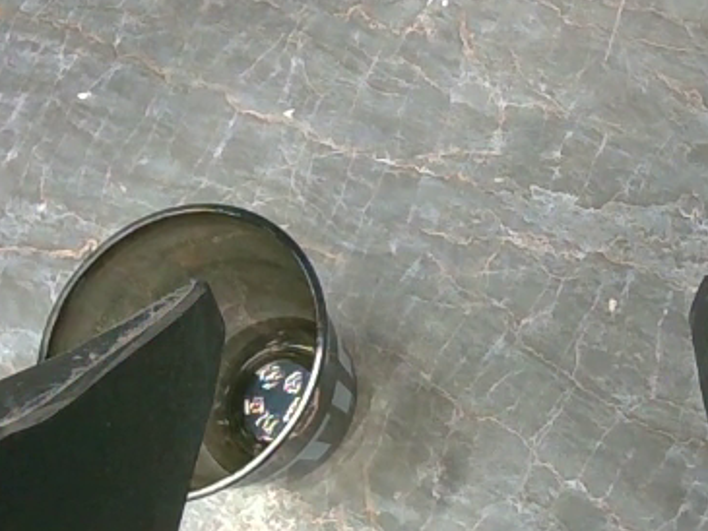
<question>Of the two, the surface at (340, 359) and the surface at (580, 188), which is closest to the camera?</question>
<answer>The surface at (340, 359).</answer>
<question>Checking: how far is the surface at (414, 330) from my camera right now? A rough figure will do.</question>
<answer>34 centimetres.</answer>
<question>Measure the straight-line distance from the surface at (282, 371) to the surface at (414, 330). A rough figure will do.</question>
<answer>5 centimetres.</answer>
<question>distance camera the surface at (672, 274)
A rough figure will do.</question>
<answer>32 centimetres.</answer>
